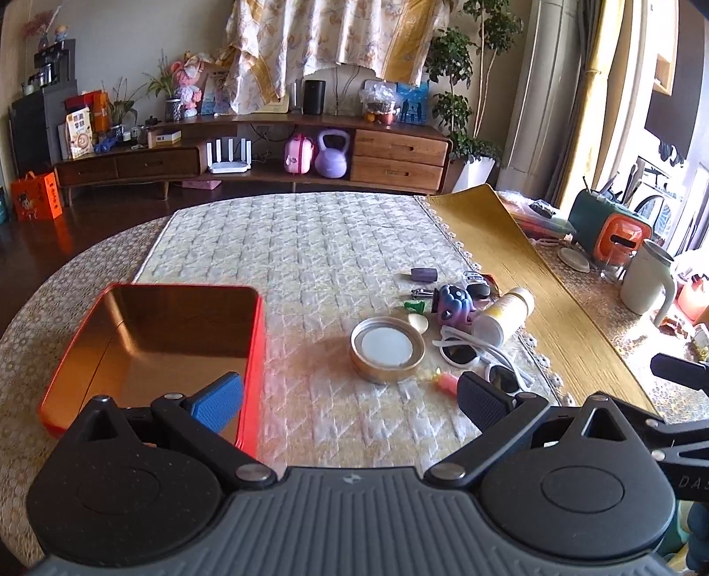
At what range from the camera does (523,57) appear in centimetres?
133.0

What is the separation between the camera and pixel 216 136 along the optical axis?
1.63 m

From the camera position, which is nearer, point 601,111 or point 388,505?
point 388,505

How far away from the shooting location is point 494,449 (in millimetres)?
66

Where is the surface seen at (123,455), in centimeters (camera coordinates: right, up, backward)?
(-5.0, -3.5, -5.5)

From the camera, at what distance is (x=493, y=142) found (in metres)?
1.70

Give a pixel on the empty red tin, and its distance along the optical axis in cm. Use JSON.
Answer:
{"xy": [155, 346], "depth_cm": 32.0}

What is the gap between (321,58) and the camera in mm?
1463

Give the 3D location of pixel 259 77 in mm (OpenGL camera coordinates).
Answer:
(-506, 1211, -1503)

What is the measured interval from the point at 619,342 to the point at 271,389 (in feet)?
1.72

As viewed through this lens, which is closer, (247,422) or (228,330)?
(247,422)

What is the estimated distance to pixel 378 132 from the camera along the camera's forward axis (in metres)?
1.55

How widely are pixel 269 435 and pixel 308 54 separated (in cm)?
180.9

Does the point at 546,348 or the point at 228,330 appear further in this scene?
the point at 546,348

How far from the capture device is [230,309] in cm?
33.0

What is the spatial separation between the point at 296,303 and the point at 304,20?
1.75 metres

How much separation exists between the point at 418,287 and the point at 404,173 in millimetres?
1398

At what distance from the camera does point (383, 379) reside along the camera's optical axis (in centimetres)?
31.2
